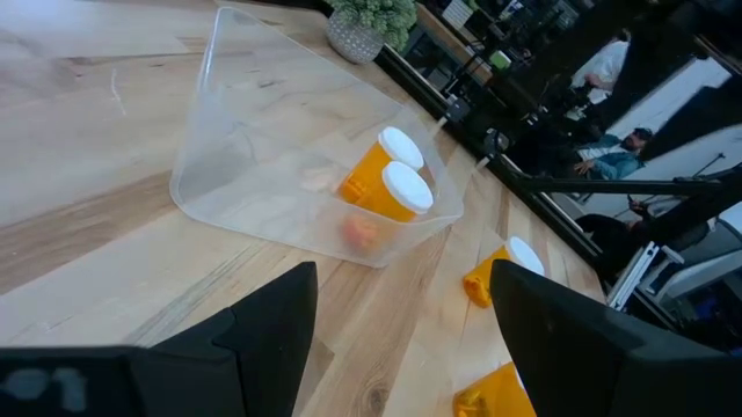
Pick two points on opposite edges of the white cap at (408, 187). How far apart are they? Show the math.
Physical size: about 4.3 cm
Endpoints: (386, 166), (428, 207)
Size in pixels = sqrt((428 - 386)^2 + (207 - 166)^2) = 59 px
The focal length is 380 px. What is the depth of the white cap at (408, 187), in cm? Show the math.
Distance = focal length * physical size / size in pixels = 380 * 4.3 / 59 = 27.7 cm
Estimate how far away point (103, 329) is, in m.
0.162
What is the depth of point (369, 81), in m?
0.609
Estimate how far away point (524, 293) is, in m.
0.085
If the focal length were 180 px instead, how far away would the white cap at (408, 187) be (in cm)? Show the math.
Distance = focal length * physical size / size in pixels = 180 * 4.3 / 59 = 13.1 cm
